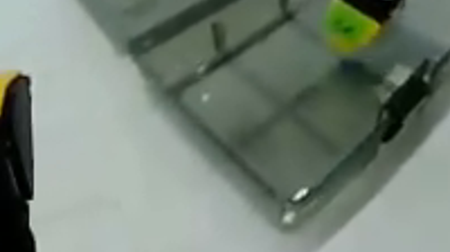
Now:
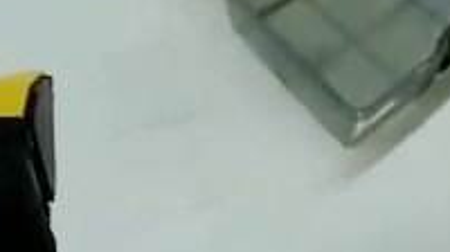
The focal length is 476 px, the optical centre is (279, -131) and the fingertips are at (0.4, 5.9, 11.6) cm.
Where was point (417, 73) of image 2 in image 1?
[360, 144]
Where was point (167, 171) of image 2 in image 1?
out of view
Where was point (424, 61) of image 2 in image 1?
[367, 131]
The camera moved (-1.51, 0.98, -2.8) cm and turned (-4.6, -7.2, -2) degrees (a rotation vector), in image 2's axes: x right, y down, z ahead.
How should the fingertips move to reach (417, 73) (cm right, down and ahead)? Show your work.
Same point in image 1: (360, 144)
Lens distortion: too large to triangulate
Depth ≈ 20.2 cm
Right of the camera ≈ 6.5 cm
Down from the camera ≈ 9.6 cm
Offset = (right, down, depth) − fingertips = (6.5, 9.6, 20.2) − (0.4, 5.9, 11.6) = (6.1, 3.7, 8.6) cm
Between the fingers? no
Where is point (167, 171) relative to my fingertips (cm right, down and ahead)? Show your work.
Same point in image 1: out of view, so can't triangulate
Depth ≈ 19.6 cm
Right of the camera ≈ -5.5 cm
Down from the camera ≈ 14.9 cm
Offset = (right, down, depth) − fingertips = (-5.5, 14.9, 19.6) − (0.4, 5.9, 11.6) = (-5.9, 9.0, 8.0) cm
Between the fingers? no
